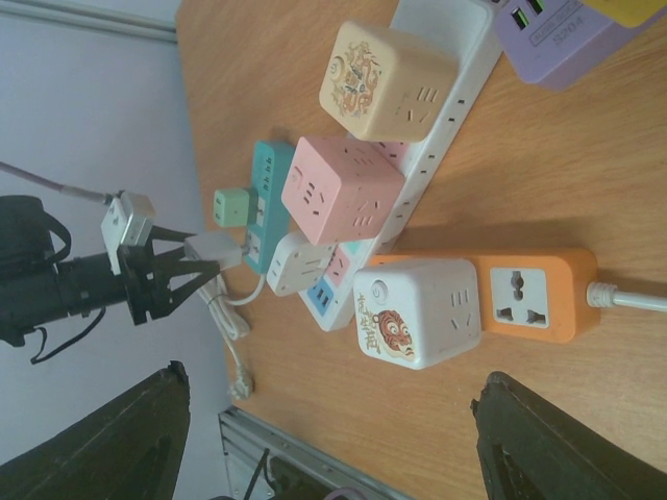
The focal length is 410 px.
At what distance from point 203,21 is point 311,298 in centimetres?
48.4

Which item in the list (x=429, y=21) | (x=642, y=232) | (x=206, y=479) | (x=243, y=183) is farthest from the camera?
(x=206, y=479)

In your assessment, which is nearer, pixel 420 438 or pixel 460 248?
pixel 460 248

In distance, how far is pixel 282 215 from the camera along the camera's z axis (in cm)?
47.8

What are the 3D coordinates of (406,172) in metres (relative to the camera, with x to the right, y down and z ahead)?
(0.055, -0.054, 0.294)

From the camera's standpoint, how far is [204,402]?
29.47 inches

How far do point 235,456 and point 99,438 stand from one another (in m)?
0.753

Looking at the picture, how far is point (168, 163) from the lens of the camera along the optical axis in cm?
75.0

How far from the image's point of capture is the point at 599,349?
9.10 inches

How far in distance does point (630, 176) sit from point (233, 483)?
0.782 meters

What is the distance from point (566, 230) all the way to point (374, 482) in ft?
1.054

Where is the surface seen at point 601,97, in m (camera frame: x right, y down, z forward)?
(0.145, -0.080, 0.216)

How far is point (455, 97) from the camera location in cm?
25.9

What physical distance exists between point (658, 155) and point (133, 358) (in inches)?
28.71

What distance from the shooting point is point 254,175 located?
48.2 centimetres

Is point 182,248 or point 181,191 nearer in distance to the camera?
point 182,248

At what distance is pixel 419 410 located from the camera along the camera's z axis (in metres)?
0.352

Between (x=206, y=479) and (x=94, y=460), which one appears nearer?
(x=94, y=460)

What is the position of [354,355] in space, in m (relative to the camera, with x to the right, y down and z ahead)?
(0.025, 0.110, 0.416)

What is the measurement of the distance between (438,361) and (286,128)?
33.3 cm

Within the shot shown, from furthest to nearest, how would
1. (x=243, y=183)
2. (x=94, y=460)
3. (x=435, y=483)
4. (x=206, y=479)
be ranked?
(x=206, y=479) → (x=243, y=183) → (x=435, y=483) → (x=94, y=460)

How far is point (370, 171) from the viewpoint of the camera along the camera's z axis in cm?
28.3

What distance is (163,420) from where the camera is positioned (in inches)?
3.24
